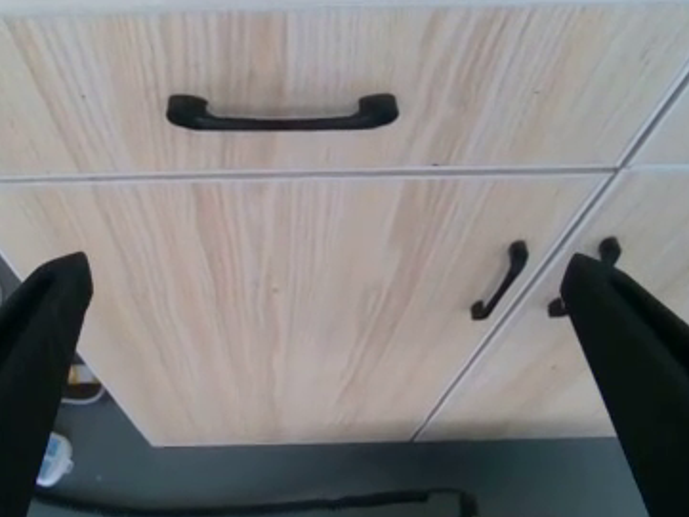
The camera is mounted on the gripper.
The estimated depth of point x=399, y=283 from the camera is 56.6 centimeters.
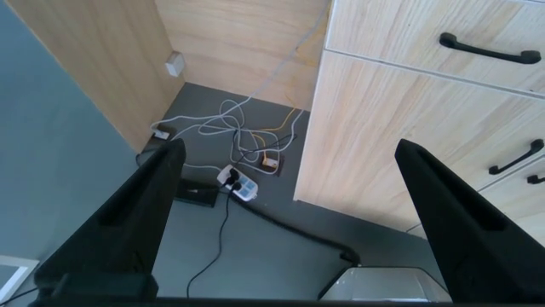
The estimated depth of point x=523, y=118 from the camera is 49.2 centimeters.
